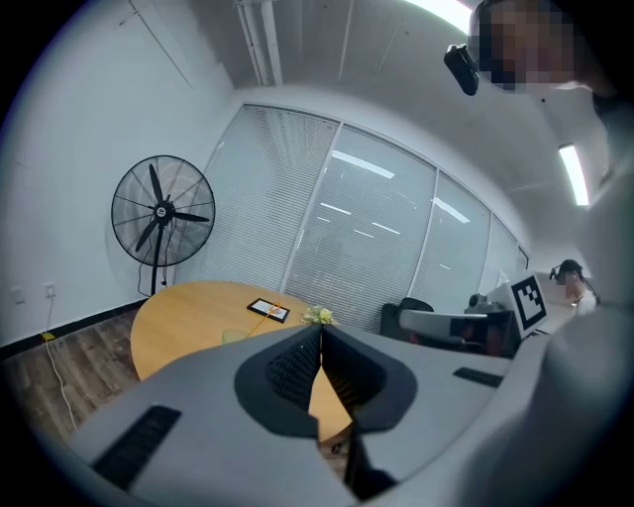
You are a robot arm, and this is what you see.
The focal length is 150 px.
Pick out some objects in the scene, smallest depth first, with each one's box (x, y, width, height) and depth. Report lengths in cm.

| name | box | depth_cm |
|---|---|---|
| green glass cup | [222, 329, 26, 16] | 34.3 |
| black framed tablet | [247, 298, 43, 25] | 74.4 |
| white yellow flower | [319, 308, 13, 15] | 77.1 |
| black office chair | [379, 297, 55, 46] | 105.9 |
| window blind | [178, 106, 161, 184] | 115.7 |
| window blind | [285, 127, 150, 205] | 120.1 |

